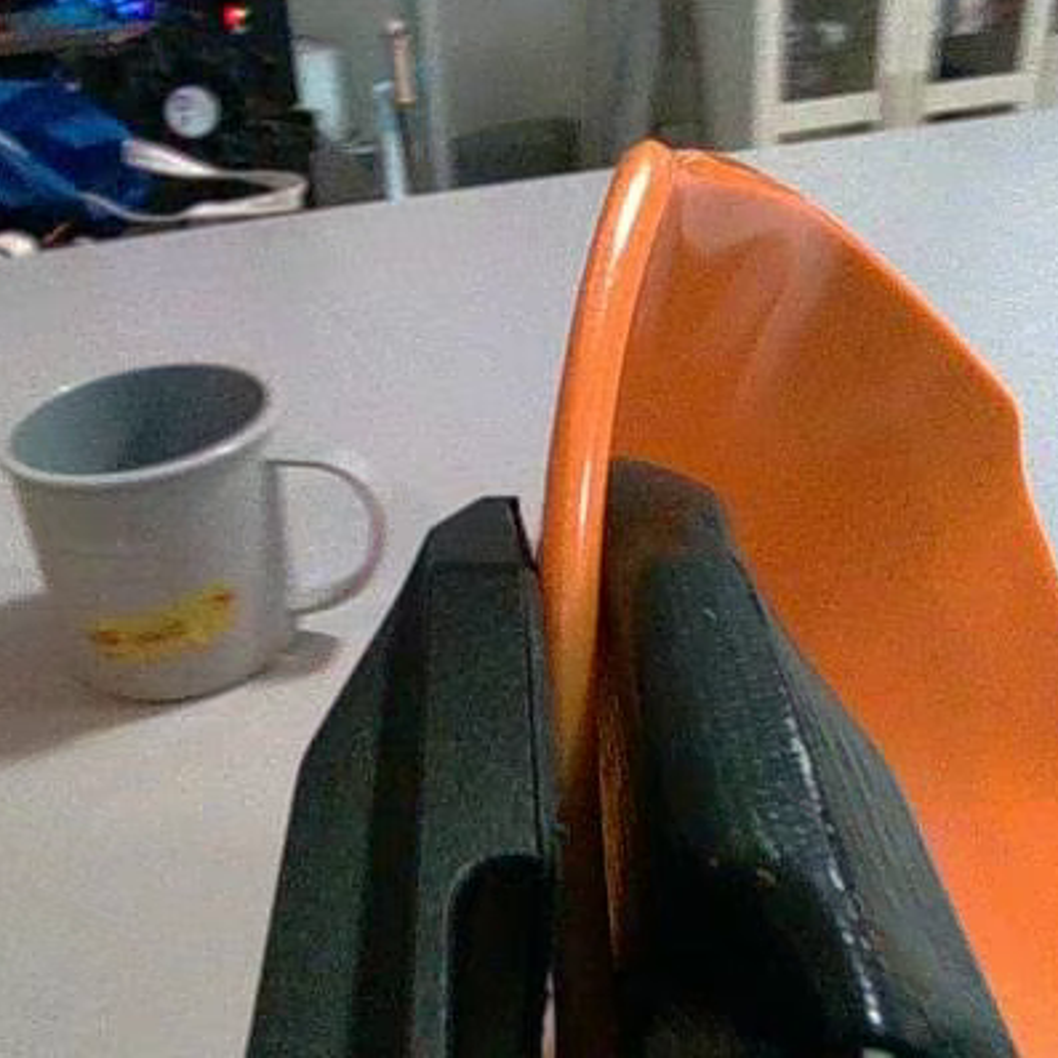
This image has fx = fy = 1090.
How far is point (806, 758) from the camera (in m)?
0.061
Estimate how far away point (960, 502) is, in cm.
18.3
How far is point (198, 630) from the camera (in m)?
0.303
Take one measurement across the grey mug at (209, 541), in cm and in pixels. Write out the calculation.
Physical size ≈ 10.0 cm
Edge pixels: (141, 368), (260, 670)
Apparent size = √((260 - 141)² + (670 - 368)²) = 325 px
